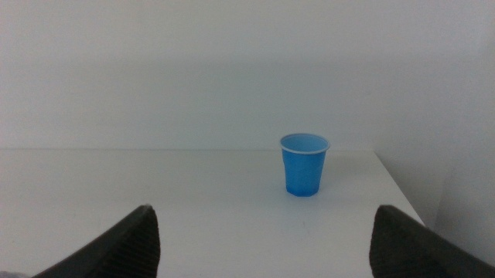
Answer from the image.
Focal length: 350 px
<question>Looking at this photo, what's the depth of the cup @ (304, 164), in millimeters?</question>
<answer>Around 473 millimeters</answer>
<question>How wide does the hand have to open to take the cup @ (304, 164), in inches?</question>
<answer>Around 2.1 inches</answer>
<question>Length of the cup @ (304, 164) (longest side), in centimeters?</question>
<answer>Around 9.2 centimeters</answer>
